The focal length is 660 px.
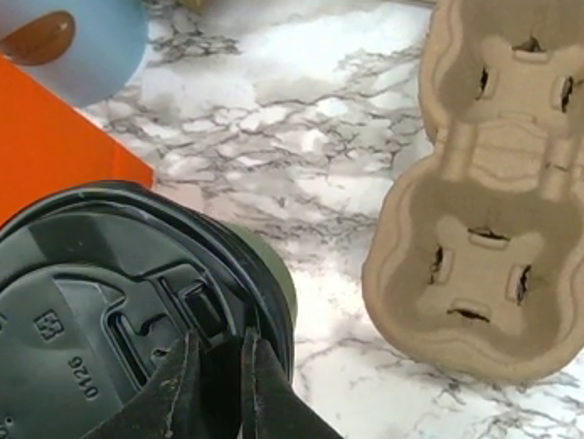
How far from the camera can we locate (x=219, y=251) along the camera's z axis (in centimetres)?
15.1

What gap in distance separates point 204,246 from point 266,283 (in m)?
0.018

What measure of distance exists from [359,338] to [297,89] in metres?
0.175

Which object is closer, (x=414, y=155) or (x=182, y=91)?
(x=414, y=155)

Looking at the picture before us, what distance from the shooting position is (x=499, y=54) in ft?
1.271

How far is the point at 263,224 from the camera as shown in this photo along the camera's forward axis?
0.443m

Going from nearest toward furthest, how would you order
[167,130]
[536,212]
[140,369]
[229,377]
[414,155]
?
[229,377]
[140,369]
[536,212]
[414,155]
[167,130]

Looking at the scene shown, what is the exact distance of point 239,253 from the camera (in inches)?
6.13

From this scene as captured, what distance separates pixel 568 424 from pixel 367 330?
123 mm

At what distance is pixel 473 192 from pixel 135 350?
0.232 metres

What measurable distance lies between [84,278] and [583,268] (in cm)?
23.9

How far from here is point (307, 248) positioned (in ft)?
1.415

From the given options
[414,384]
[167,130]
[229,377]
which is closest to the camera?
[229,377]

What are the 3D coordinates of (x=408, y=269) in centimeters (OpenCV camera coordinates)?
(5.8, 2.6, 33.8)

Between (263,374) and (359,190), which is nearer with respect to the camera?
(263,374)

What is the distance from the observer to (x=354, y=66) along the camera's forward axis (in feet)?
1.493

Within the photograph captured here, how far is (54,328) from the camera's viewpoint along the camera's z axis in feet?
0.503

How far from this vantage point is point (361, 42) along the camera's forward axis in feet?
1.504

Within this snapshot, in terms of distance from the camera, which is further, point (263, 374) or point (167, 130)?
point (167, 130)

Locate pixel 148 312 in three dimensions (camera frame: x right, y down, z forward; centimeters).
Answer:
(-3.3, 2.1, 15.0)

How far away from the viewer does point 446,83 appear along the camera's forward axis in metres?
0.353

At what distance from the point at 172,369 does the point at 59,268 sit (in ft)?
0.161

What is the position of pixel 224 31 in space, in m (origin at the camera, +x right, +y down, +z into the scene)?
(-0.050, -0.136, 0.488)
